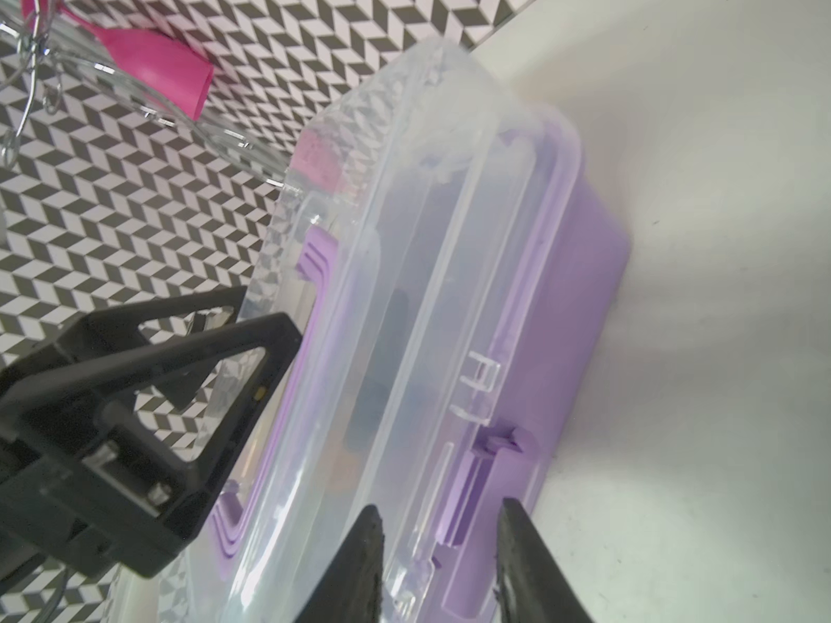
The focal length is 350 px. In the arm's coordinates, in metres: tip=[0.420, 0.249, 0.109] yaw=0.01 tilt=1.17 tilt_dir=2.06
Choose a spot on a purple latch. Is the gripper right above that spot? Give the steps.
Purple latch: pixel (482, 485)
Spot straight below the gripper: (577, 520)
Gap right in the picture ≈ -0.007 m
Gap up in the picture ≈ 0.010 m
Picture right, in the arm's axes = (cos(yaw), sin(yaw)) = (cos(0.01), sin(0.01)) = (1.000, 0.010)
Picture up, in the arm's axes = (-sin(yaw), cos(yaw)) = (-0.010, 1.000)
Move = gap right · picture right + gap up · picture up = -0.007 · (1.000, 0.010) + 0.010 · (-0.010, 1.000) = (-0.007, 0.010) m
Goal = tip + move = (0.420, 0.249) + (-0.007, 0.010) = (0.413, 0.259) m
Length of the move = √((-0.007)² + 0.010²) = 0.012 m
Lined up (within 0.02 m)? 0.012 < 0.02, so yes
